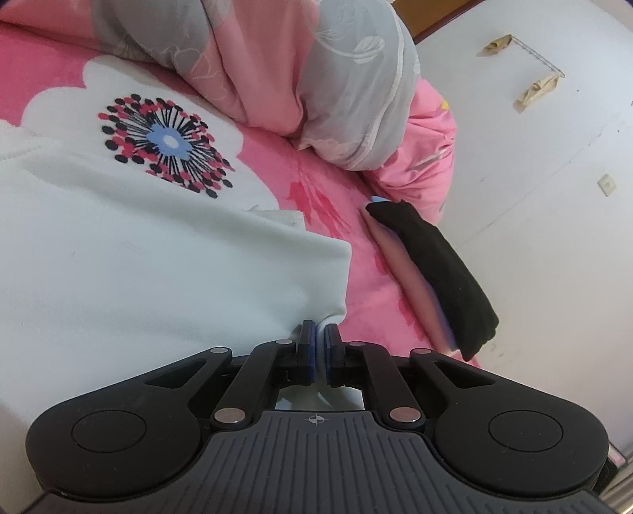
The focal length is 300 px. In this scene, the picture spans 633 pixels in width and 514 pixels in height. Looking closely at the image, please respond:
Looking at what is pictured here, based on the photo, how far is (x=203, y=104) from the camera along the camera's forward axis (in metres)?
0.28

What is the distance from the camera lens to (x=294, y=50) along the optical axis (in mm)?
255

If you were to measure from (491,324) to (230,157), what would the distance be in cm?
49.1

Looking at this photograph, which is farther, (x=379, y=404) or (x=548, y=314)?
(x=548, y=314)

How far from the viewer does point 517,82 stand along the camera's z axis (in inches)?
44.15

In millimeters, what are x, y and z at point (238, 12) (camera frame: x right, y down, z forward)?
(-75, -236, 200)

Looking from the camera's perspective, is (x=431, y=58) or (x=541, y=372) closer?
(x=541, y=372)

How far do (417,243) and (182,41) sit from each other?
404 mm

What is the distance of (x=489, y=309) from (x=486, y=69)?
60.90 inches

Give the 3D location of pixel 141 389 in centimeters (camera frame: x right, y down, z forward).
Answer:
(-4.8, 3.5, 6.4)

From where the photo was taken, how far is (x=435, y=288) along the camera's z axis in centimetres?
39.7

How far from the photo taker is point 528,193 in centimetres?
109.1

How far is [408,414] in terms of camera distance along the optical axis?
0.06m

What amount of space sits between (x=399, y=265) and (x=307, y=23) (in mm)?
349

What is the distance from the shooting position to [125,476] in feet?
0.12

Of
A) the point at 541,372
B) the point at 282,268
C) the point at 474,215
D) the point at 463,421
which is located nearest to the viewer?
the point at 463,421

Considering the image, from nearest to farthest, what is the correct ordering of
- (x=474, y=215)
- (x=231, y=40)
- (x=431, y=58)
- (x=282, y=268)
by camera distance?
(x=282, y=268) → (x=231, y=40) → (x=474, y=215) → (x=431, y=58)

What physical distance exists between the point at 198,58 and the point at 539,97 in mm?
1643

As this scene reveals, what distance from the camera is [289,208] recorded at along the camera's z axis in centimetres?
30.7

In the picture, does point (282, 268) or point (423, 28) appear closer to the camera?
point (282, 268)

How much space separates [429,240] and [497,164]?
110.3 cm

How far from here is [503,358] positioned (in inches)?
42.27

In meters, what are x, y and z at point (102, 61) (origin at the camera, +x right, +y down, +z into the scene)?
(-0.205, -0.189, 0.176)
